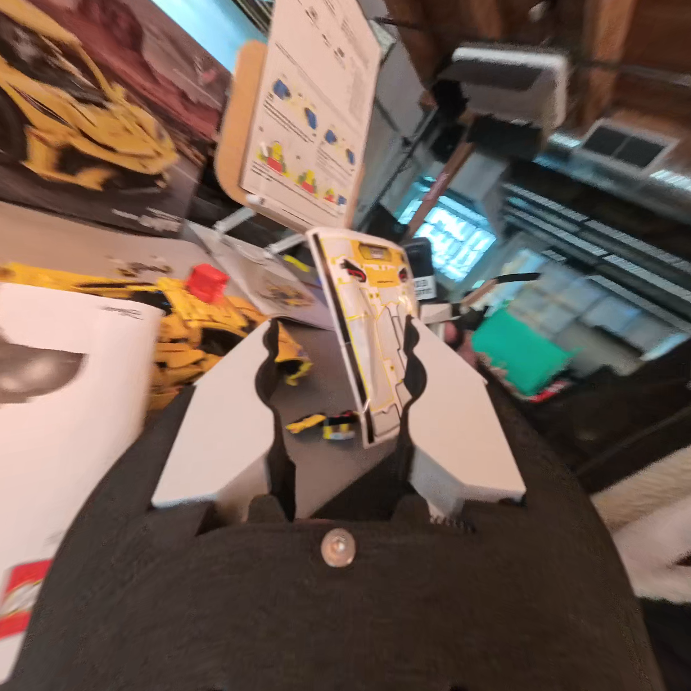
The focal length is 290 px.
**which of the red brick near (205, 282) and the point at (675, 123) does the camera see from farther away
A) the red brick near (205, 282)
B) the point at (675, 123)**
B) the point at (675, 123)

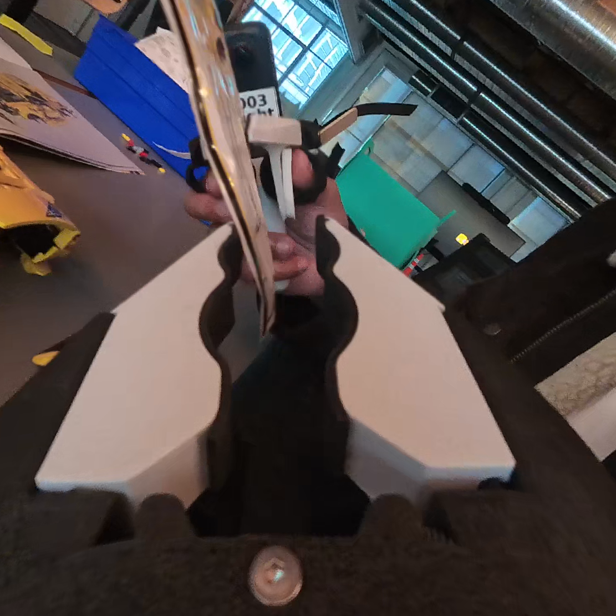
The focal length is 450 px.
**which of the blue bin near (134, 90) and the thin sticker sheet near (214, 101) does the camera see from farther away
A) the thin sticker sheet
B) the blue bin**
B) the blue bin

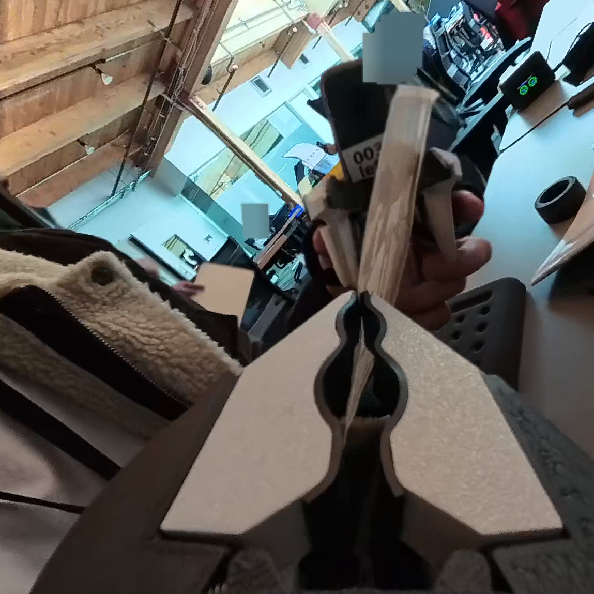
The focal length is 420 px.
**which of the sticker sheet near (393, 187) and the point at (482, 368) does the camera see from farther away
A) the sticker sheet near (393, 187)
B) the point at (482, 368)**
B) the point at (482, 368)

